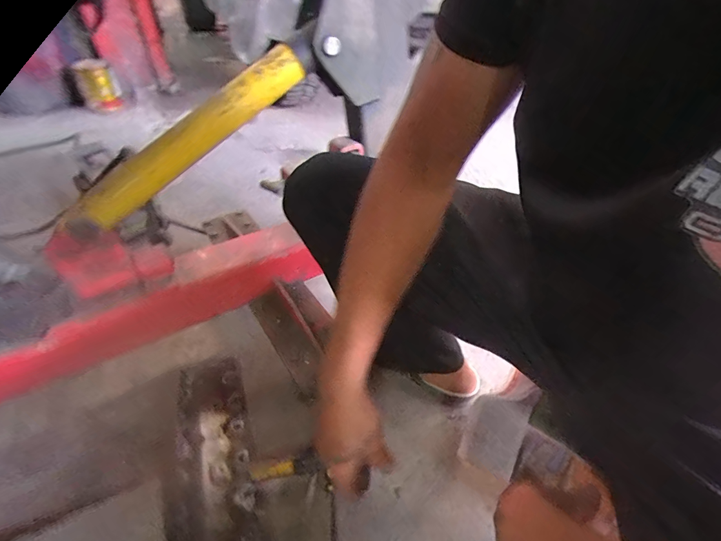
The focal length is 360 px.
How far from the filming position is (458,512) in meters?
0.540

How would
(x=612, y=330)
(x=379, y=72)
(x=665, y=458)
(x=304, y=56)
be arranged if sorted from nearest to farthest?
(x=665, y=458) → (x=612, y=330) → (x=304, y=56) → (x=379, y=72)

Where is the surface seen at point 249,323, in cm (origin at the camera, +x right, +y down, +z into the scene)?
(-23.1, 11.1, 75.6)

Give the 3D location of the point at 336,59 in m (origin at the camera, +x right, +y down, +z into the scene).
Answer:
(-0.036, -0.313, 0.539)

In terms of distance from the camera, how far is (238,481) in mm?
540

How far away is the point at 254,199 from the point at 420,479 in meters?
1.027

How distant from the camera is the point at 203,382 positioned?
669 mm

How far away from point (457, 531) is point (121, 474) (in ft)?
1.689

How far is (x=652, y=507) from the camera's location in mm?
347

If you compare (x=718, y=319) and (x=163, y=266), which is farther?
(x=163, y=266)

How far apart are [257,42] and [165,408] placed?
55.12 inches

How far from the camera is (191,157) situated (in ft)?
1.715

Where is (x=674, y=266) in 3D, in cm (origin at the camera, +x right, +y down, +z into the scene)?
(33.6, -0.4, 39.0)

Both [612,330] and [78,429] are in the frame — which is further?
[78,429]

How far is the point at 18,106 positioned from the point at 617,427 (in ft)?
7.465

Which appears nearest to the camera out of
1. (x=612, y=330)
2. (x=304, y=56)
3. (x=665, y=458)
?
(x=665, y=458)

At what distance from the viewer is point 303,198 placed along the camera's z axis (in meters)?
0.490

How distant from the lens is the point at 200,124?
0.508 m

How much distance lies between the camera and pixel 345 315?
360 mm

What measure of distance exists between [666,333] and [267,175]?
127.2 centimetres

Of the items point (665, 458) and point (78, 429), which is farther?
point (78, 429)

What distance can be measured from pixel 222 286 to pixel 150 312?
0.380 feet

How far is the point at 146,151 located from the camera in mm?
511
